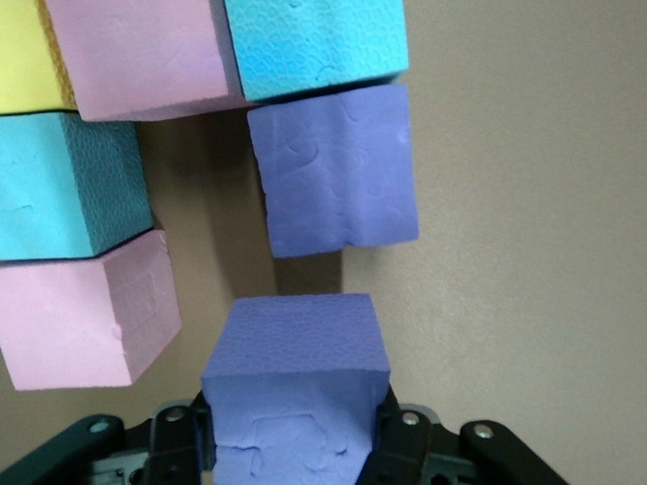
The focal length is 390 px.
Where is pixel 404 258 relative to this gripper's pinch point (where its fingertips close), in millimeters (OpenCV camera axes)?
(53, -56, 48)

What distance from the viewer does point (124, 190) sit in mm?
188

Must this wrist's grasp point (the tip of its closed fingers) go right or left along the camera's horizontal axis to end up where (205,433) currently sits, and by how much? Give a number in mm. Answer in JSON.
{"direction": "left", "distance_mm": 28}

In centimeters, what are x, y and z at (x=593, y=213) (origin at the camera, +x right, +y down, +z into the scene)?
(13.7, -1.7, 19.9)

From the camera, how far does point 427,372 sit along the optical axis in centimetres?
23.1

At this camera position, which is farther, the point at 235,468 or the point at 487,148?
the point at 487,148

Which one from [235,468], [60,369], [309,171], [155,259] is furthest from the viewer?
[155,259]

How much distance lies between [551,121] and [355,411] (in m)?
0.16

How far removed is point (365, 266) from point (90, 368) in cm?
14.2

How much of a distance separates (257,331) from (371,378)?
4.6 centimetres

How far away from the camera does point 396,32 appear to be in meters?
0.13

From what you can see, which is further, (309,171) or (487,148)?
(487,148)

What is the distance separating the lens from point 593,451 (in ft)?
0.78

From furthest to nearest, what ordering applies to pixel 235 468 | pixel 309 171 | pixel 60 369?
1. pixel 60 369
2. pixel 309 171
3. pixel 235 468

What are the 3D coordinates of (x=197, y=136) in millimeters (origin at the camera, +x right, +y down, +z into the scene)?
(-67, -57, 202)

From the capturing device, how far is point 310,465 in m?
0.13

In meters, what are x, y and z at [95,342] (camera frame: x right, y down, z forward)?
(-0.102, 0.042, 0.172)

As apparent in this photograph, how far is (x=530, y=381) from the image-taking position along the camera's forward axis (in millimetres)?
228

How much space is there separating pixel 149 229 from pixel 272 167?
10.1 cm

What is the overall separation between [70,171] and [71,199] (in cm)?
1.1

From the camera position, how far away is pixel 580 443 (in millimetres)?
238

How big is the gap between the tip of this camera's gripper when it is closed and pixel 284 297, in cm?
4.1

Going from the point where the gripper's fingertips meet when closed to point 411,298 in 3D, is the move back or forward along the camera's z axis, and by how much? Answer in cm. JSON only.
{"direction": "forward", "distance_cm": 5.5}

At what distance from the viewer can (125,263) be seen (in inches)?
7.05

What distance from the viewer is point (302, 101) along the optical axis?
14.3 centimetres

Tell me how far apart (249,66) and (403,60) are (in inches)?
2.11

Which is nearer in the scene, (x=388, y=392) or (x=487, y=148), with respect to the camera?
(x=388, y=392)
